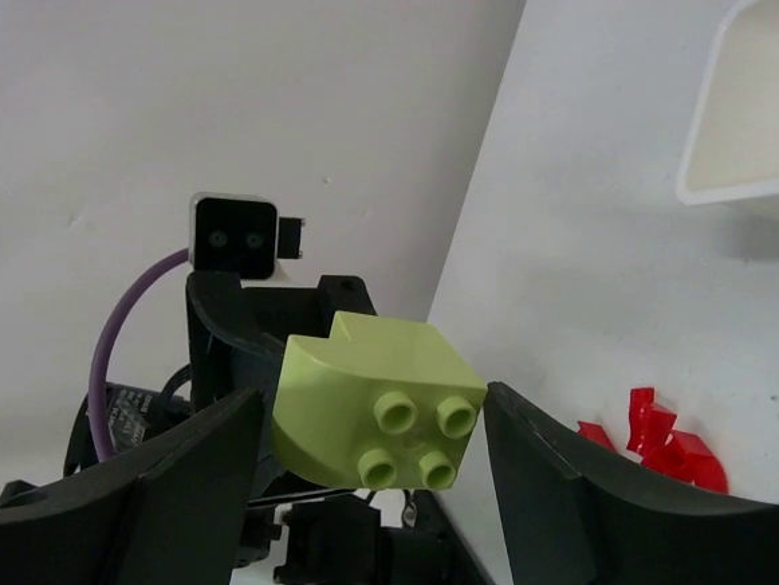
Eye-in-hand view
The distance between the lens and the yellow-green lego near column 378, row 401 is 117 millimetres.
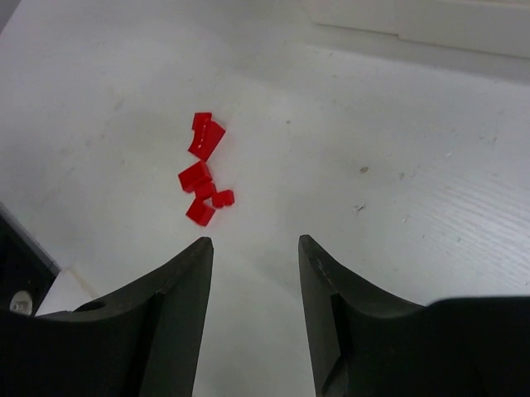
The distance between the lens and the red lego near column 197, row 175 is 260 millimetres.
